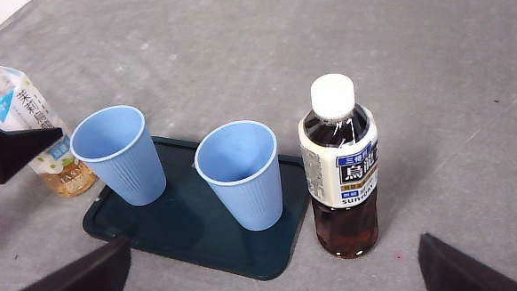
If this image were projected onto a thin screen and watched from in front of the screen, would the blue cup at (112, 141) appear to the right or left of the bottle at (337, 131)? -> left
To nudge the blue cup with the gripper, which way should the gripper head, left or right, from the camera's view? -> left
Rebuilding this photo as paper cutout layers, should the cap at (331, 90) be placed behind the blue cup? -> no
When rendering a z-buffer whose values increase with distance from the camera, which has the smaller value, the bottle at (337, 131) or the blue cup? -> the bottle
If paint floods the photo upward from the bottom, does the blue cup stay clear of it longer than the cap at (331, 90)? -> no
